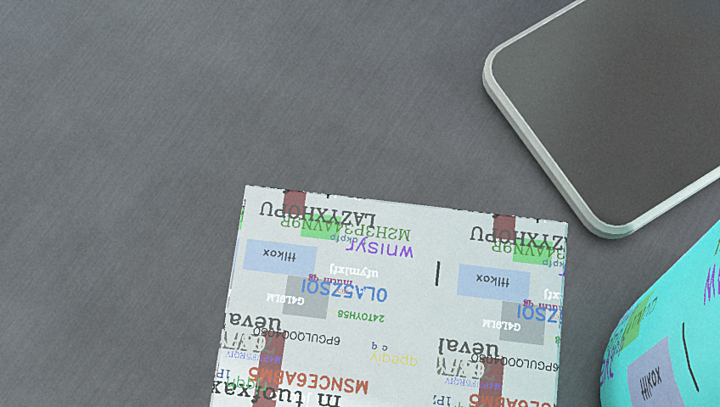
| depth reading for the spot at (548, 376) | 11.3 inches |
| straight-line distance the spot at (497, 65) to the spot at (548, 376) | 3.9 inches |
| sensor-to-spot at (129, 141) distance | 13.2 inches |
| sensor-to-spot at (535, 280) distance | 11.6 inches |
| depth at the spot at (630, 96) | 13.1 inches |
